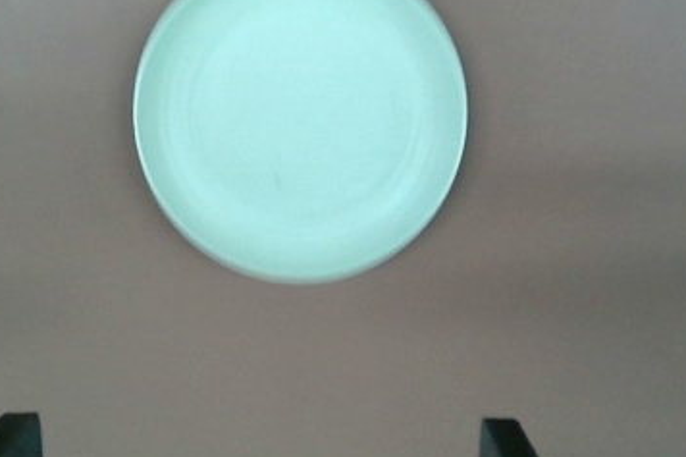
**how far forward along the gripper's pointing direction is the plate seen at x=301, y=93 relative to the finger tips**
360 millimeters

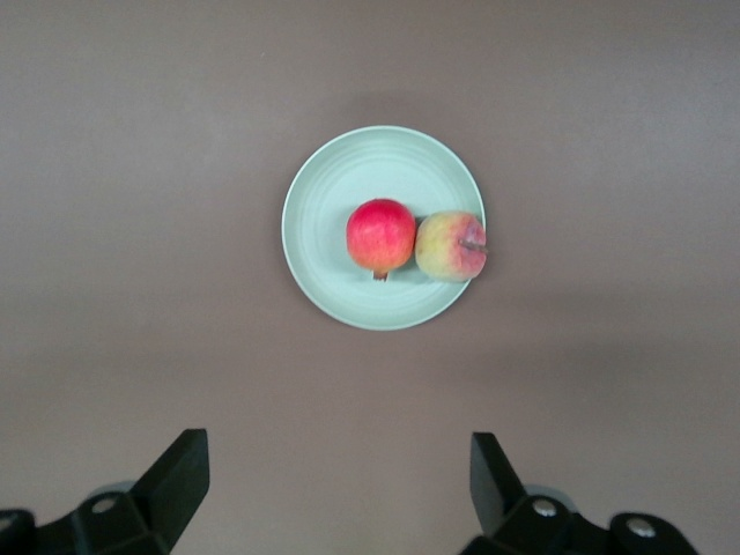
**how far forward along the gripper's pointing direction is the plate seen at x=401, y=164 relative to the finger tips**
355 millimeters

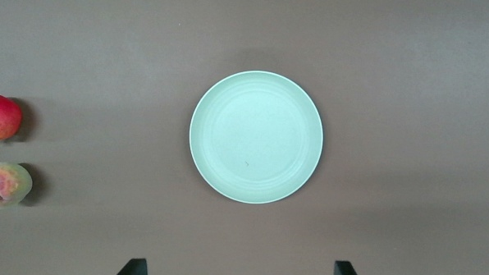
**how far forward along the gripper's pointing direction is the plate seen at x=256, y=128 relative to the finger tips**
394 millimeters

